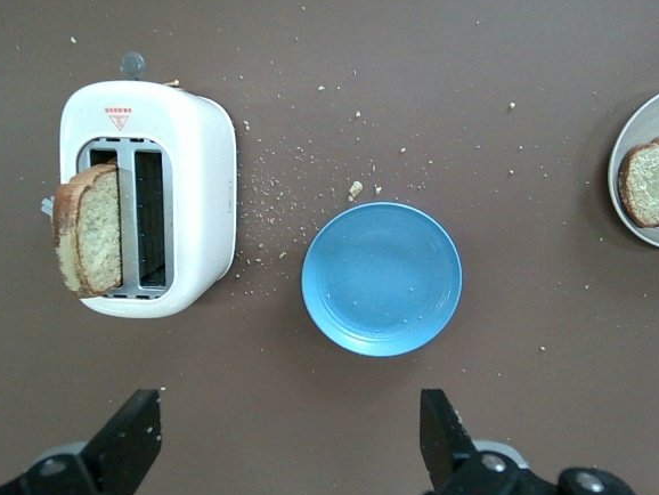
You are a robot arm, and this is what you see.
(1) Moving the toaster which way, left or right, would make it less off-centre in the picture?
Solution: Right
(2) Bucketing x into two bins where bin 0 is the left half, which does the toaster fall in, column 0 or column 1?
Solution: Column 0
